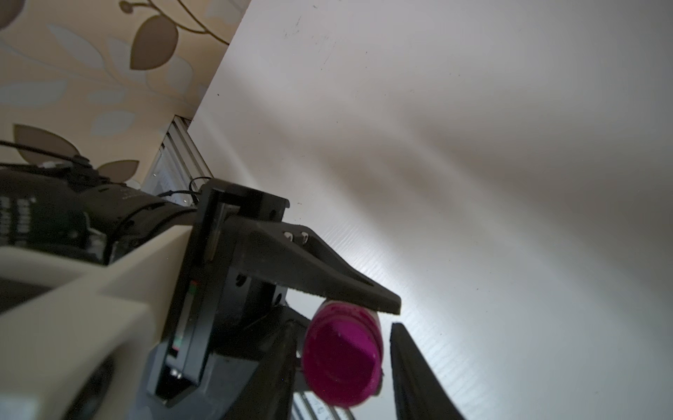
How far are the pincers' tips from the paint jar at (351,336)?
0.2 inches.
